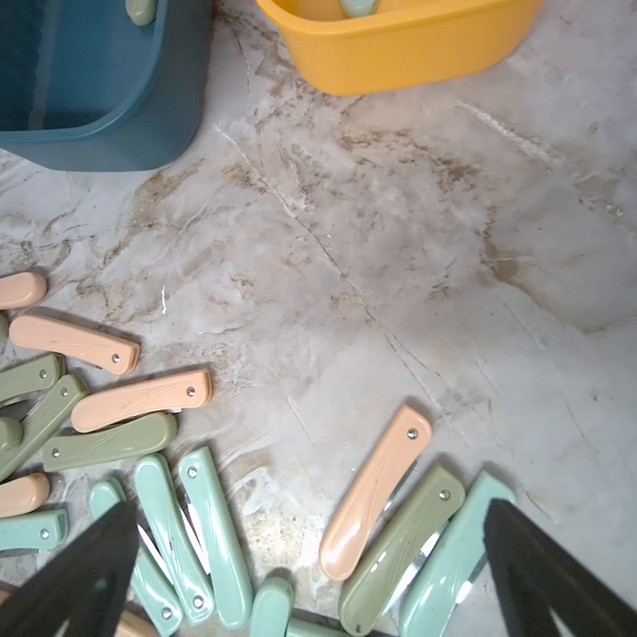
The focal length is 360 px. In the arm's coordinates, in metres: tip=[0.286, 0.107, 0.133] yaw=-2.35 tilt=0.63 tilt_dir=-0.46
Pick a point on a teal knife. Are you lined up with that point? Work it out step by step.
Teal knife: at (198, 476)
Spot straight below the gripper: (359, 436)
Gap right in the image ≈ -0.096 m
Gap up in the image ≈ -0.025 m
Image right, in the arm's axes = (cos(yaw), sin(yaw)) = (cos(-2.35), sin(-2.35)) = (-0.703, -0.711)
Image up, in the arm's axes = (-sin(yaw), cos(yaw)) = (0.711, -0.703)
Move = gap right × image right + gap up × image up = -0.096 × (-0.703, -0.711) + (-0.025) × (0.711, -0.703) = (0.050, 0.086) m
New position = tip + move = (0.286, 0.107) + (0.050, 0.086) = (0.336, 0.193) m
Distance to move = √(0.050² + 0.086²) = 0.099 m
Lined up (within 0.02 m)? 0.099 ≥ 0.02, so no
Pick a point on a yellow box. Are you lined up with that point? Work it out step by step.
Yellow box: at (424, 41)
Spot straight below the gripper: (359, 436)
Gap right in the image ≈ 0.039 m
Gap up in the image ≈ 0.184 m
Image right, in the arm's axes = (cos(yaw), sin(yaw)) = (cos(-2.35), sin(-2.35)) = (-0.703, -0.711)
Image up, in the arm's axes = (-sin(yaw), cos(yaw)) = (0.711, -0.703)
Move = gap right × image right + gap up × image up = 0.039 × (-0.703, -0.711) + 0.184 × (0.711, -0.703) = (0.103, -0.157) m
New position = tip + move = (0.286, 0.107) + (0.103, -0.157) = (0.389, -0.050) m
Distance to move = √(0.103² + (-0.157)²) = 0.188 m
Lined up (within 0.02 m)? 0.188 ≥ 0.02, so no
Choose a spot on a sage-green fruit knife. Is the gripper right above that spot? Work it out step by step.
Sage-green fruit knife: at (0, 390)
Spot straight below the gripper: (359, 436)
Gap right in the image ≈ -0.249 m
Gap up in the image ≈ 0.021 m
Image right, in the arm's axes = (cos(yaw), sin(yaw)) = (cos(-2.35), sin(-2.35)) = (-0.703, -0.711)
Image up, in the arm's axes = (-sin(yaw), cos(yaw)) = (0.711, -0.703)
Move = gap right × image right + gap up × image up = -0.249 × (-0.703, -0.711) + 0.021 × (0.711, -0.703) = (0.190, 0.162) m
New position = tip + move = (0.286, 0.107) + (0.190, 0.162) = (0.476, 0.269) m
Distance to move = √(0.190² + 0.162²) = 0.250 m
Lined up (within 0.02 m)? 0.250 ≥ 0.02, so no
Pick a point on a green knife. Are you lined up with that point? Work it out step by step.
Green knife: at (386, 571)
Spot straight below the gripper: (359, 436)
Gap right in the image ≈ 0.014 m
Gap up in the image ≈ -0.064 m
Image right, in the arm's axes = (cos(yaw), sin(yaw)) = (cos(-2.35), sin(-2.35)) = (-0.703, -0.711)
Image up, in the arm's axes = (-sin(yaw), cos(yaw)) = (0.711, -0.703)
Move = gap right × image right + gap up × image up = 0.014 × (-0.703, -0.711) + (-0.064) × (0.711, -0.703) = (-0.055, 0.035) m
New position = tip + move = (0.286, 0.107) + (-0.055, 0.035) = (0.231, 0.142) m
Distance to move = √((-0.055)² + 0.035²) = 0.065 m
Lined up (within 0.02 m)? 0.065 ≥ 0.02, so no
